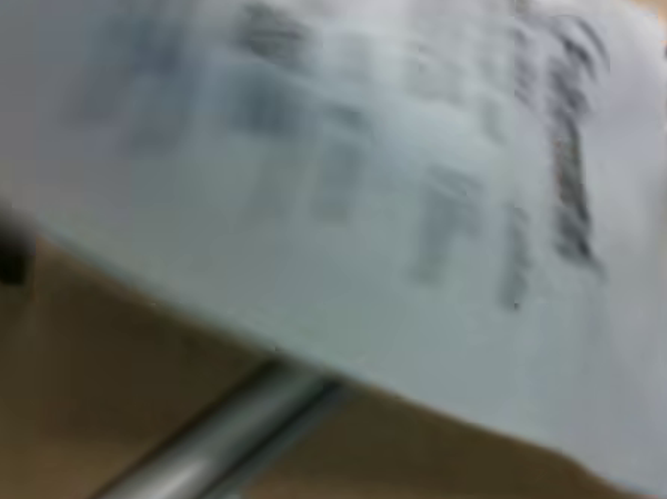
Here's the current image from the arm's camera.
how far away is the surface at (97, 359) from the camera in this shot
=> 4.3 inches
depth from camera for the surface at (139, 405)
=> 4.2 inches
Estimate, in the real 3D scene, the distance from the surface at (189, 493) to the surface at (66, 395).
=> 0.8 inches
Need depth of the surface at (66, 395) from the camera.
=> 4.2 inches
